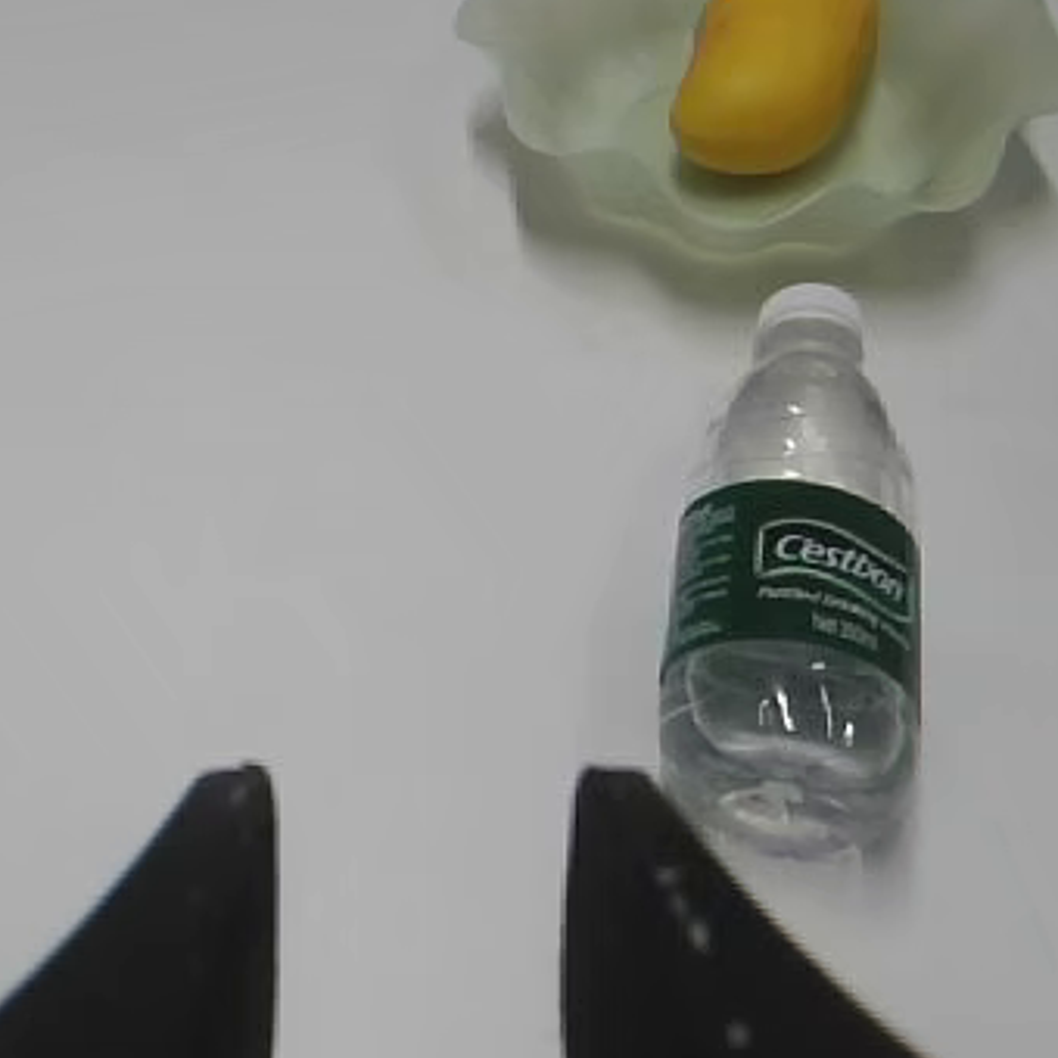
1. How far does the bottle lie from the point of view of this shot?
About 0.348 m.
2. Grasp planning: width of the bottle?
About 0.056 m.
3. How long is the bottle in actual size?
About 0.160 m.
